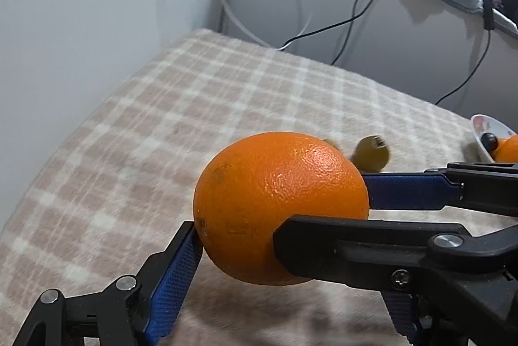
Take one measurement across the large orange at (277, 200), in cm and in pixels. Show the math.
Actual span ≈ 6.0 cm
Edge pixels: (215, 264), (331, 146)
Apparent span = √((331 - 215)² + (264 - 146)²) = 165 px
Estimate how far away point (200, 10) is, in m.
0.400
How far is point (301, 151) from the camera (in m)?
0.100
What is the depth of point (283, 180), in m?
0.091
